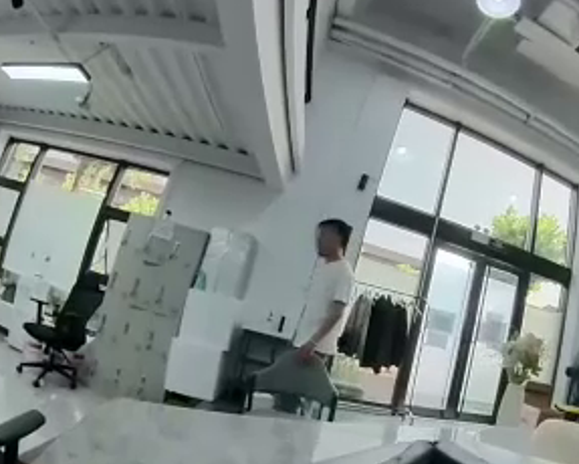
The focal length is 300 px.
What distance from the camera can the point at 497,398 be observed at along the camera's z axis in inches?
121.79

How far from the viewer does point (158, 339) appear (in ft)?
10.156

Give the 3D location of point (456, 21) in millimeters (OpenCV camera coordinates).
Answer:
(2116, -3324, 3842)

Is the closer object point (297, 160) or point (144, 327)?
point (144, 327)

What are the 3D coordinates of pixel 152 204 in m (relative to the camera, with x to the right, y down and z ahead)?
(-1.772, -0.375, 4.255)

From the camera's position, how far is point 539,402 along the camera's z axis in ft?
8.386

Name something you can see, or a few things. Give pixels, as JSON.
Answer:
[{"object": "tabletop", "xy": [128, 456]}]

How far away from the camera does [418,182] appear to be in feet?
13.195

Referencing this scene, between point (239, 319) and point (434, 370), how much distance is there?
97.45 inches

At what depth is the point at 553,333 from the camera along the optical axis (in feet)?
10.665

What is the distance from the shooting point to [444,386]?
326.0cm

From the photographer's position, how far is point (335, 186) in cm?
382.8

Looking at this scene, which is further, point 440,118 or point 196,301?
point 440,118

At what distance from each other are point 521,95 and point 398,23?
224.5cm

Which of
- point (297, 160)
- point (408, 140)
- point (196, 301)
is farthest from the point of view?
point (408, 140)

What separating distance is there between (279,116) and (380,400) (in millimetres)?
3341

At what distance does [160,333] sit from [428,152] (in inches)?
158.30

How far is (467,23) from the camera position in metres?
3.774
